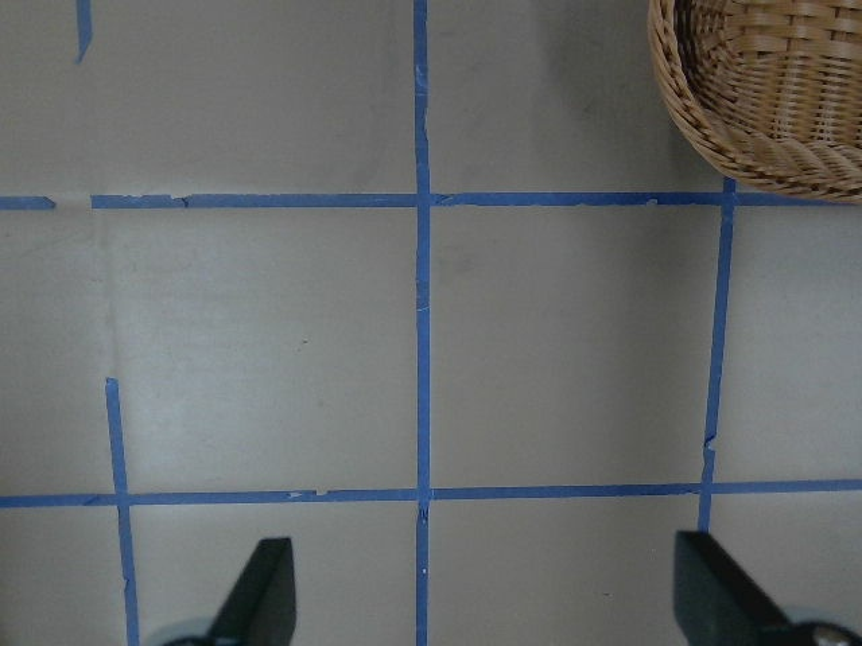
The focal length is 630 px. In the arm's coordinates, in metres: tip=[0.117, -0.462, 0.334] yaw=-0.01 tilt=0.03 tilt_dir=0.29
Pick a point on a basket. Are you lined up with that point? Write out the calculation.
Basket: at (758, 77)
Spot straight below the gripper: (436, 353)
Gap right in the picture ≈ 0.239 m
Gap up in the picture ≈ 0.201 m
Picture right, in the arm's axes = (cos(yaw), sin(yaw)) = (cos(-0.01), sin(-0.01)) = (1.000, -0.010)
Picture up, in the arm's axes = (-sin(yaw), cos(yaw)) = (0.010, 1.000)
Move = gap right · picture right + gap up · picture up = 0.239 · (1.000, -0.010) + 0.201 · (0.010, 1.000) = (0.241, 0.199) m
Target = tip + move = (0.117, -0.462) + (0.241, 0.199) = (0.358, -0.263) m
Length of the move = √(0.241² + 0.199²) = 0.313 m
Lined up (within 0.02 m)? 0.313 ≥ 0.02, so no
